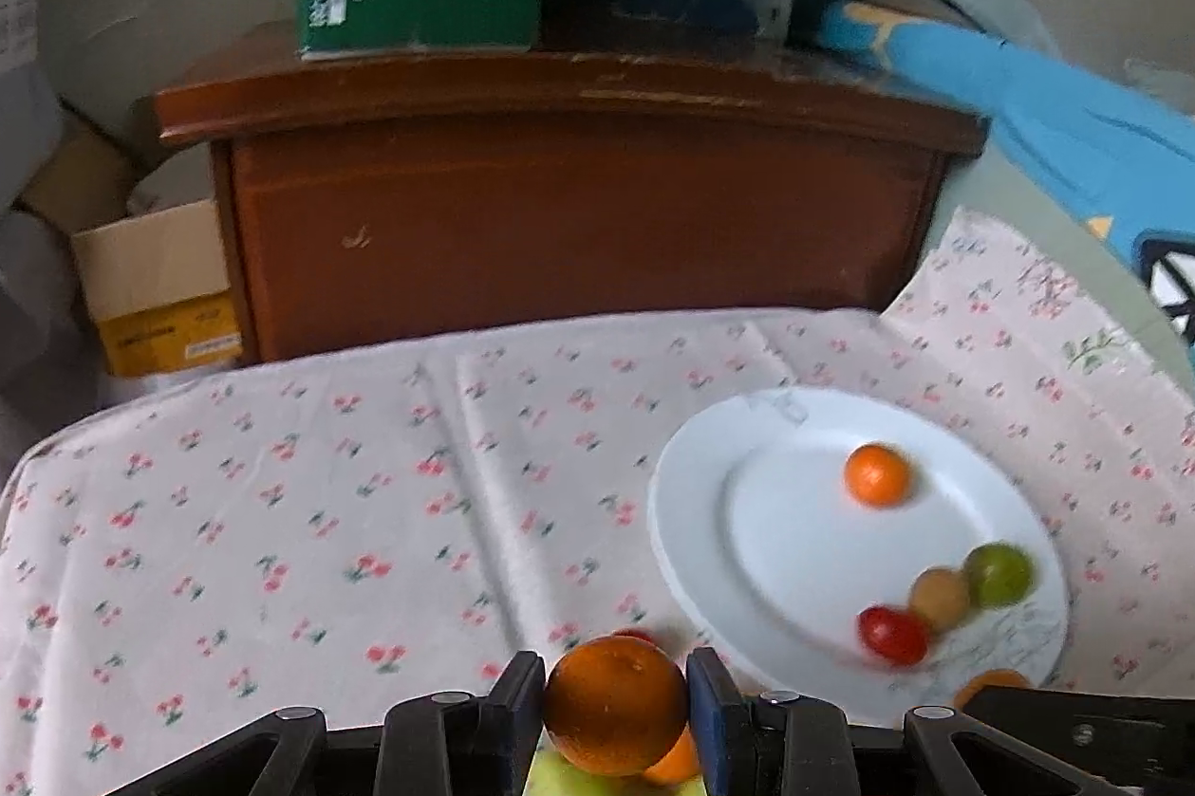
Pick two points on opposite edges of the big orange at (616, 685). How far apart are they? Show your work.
Actual size ≈ 3.0 cm
Endpoints: (616, 636), (616, 775)
Size in the image = 775 - 636 = 139 px
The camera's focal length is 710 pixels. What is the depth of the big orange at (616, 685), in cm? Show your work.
Distance from the camera = focal length × actual size / size in the image = 710 × 3.0 / 139 = 15.3 cm
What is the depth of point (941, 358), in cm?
44.7
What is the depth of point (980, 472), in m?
0.347
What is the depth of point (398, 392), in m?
0.356
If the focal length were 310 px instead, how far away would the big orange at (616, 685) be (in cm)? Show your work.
Distance from the camera = focal length × actual size / size in the image = 310 × 3.0 / 139 = 6.7 cm
